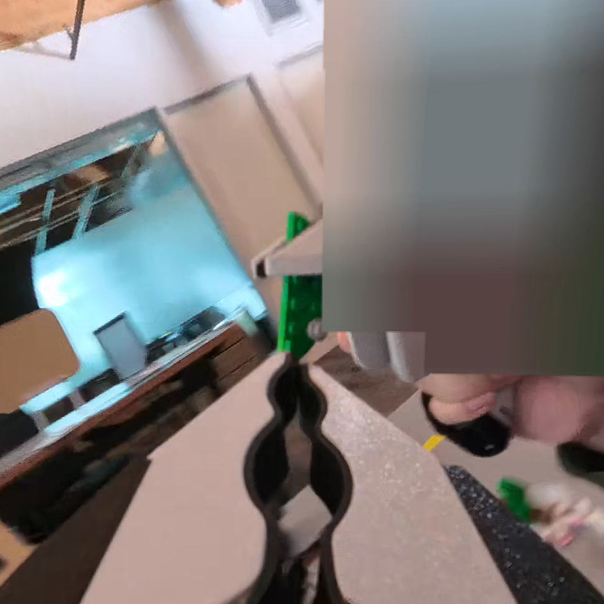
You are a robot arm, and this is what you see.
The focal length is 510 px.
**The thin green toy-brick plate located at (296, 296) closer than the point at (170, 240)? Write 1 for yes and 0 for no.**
1

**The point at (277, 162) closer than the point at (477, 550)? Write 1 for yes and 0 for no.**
0

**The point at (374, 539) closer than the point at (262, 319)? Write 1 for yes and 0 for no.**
1

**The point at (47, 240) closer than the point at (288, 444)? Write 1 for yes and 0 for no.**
0

